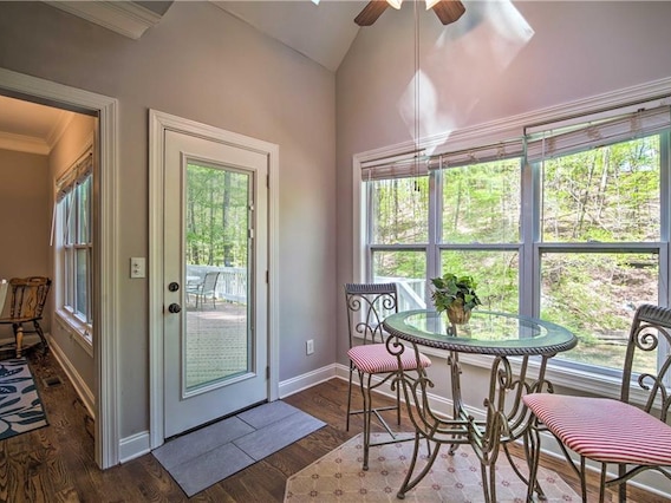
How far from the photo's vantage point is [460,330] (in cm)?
172

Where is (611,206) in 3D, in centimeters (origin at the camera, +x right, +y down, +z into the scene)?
(165, -27, 194)

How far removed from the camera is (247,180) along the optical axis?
2.67m

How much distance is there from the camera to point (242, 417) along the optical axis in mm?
2541

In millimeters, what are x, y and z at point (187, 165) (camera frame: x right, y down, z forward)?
(-1048, -605, 2324)

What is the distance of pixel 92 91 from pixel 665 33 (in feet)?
10.4

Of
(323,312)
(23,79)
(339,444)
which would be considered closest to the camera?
(23,79)

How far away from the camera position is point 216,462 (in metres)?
1.99

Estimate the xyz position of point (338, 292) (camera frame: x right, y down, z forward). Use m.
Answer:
(0.03, 0.42, 3.36)

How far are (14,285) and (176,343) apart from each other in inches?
139

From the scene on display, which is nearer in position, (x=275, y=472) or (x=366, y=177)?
(x=275, y=472)

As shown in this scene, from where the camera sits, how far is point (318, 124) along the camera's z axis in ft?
10.4

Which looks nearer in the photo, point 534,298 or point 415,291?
point 534,298

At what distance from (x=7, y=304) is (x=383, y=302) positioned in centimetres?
496

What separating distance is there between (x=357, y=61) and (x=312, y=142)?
2.91ft

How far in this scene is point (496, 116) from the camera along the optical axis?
2.29 m

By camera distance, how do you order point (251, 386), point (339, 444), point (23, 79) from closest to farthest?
point (23, 79) → point (339, 444) → point (251, 386)

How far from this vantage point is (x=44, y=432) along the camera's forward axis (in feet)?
7.69

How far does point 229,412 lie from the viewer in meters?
2.56

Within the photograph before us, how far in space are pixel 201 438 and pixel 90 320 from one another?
1.66 meters

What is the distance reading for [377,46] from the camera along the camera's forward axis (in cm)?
298

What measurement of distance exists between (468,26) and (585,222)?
5.38 ft
